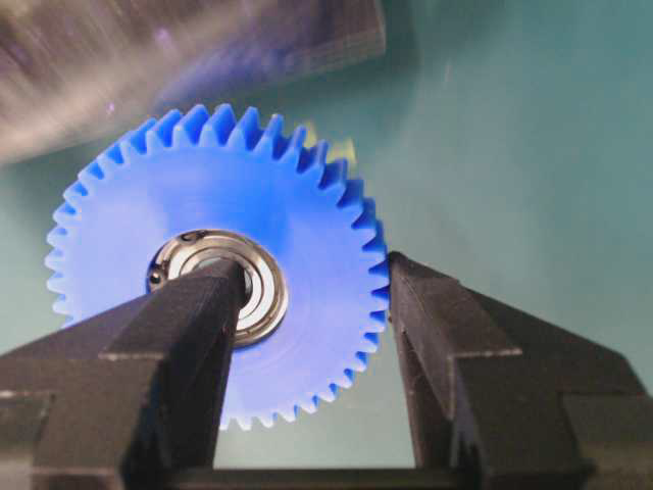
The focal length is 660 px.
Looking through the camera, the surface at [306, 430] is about 28.9 cm away.
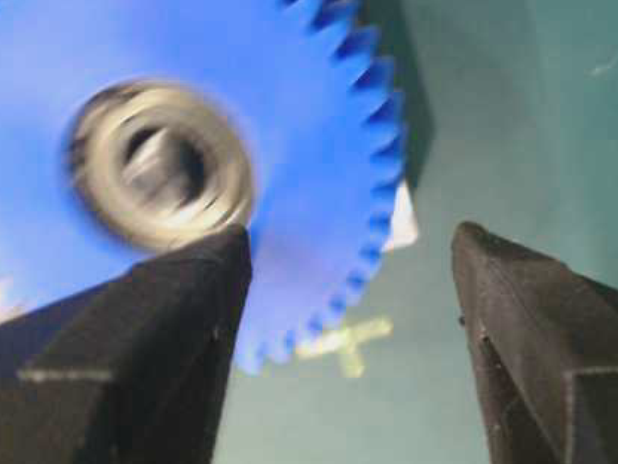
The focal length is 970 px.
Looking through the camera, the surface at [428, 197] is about 24.6 cm away.
